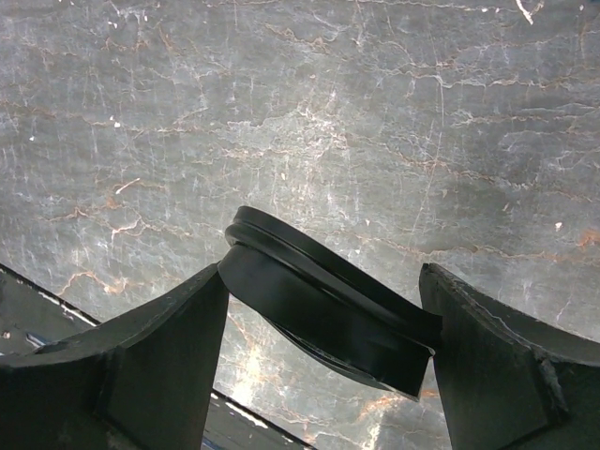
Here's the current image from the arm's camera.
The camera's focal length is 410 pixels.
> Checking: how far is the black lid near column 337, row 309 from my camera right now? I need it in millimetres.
117 millimetres
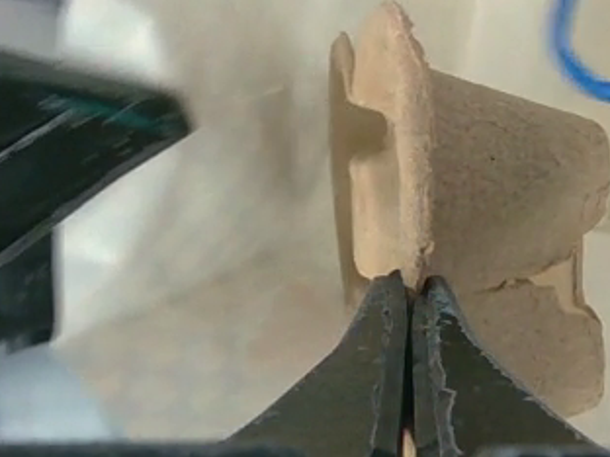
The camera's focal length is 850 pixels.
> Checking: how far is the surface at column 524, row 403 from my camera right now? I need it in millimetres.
86 millimetres
